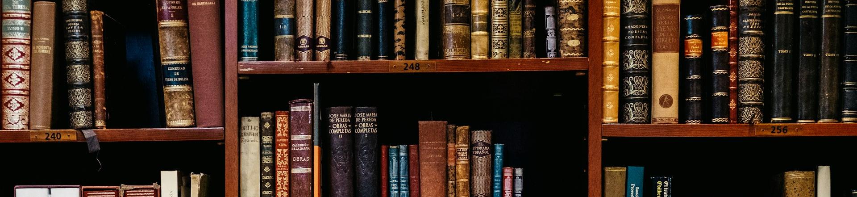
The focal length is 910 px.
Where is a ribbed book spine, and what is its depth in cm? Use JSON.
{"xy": [720, 64], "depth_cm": 178.4}
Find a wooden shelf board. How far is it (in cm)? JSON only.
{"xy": [439, 65], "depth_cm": 178.7}
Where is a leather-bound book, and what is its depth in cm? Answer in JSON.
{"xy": [98, 68], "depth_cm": 179.5}
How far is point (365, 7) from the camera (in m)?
1.81
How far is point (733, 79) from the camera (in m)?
1.79
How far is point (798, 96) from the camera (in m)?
1.79
